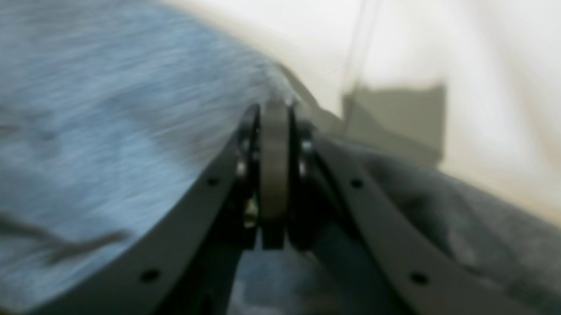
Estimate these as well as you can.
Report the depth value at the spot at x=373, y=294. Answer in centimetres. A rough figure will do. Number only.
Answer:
6
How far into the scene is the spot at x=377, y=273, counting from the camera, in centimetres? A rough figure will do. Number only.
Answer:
6
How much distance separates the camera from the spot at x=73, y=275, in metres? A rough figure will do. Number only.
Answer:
0.19
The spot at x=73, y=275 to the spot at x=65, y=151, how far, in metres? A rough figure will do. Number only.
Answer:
0.08
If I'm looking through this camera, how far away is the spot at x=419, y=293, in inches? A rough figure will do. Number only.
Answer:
2
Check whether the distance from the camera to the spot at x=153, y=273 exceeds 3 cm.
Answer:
Yep.
